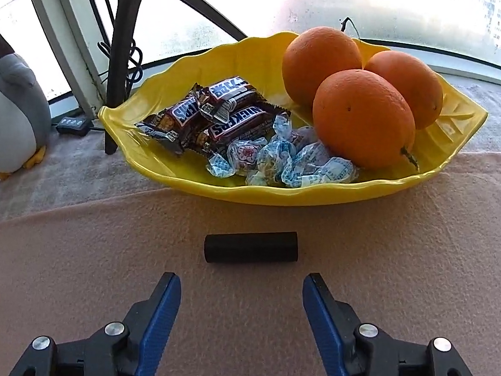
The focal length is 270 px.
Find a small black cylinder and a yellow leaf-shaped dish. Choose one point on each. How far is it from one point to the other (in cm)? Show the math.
Small black cylinder: pixel (251, 247), depth ≈ 14.3 cm
Yellow leaf-shaped dish: pixel (449, 156), depth ≈ 13.7 cm
Gap in the image plane ≈ 14.9 cm
Depth gap = 14.3 − 13.7 = 0.6 cm
Straight-line distance = √(gap in the image plane² + depth gap²) = √(14.9² + 0.6²) = 14.9 cm
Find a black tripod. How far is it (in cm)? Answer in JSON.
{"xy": [126, 28], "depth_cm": 16.7}
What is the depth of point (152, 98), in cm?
20.5
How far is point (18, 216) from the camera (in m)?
0.206
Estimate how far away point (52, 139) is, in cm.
28.8
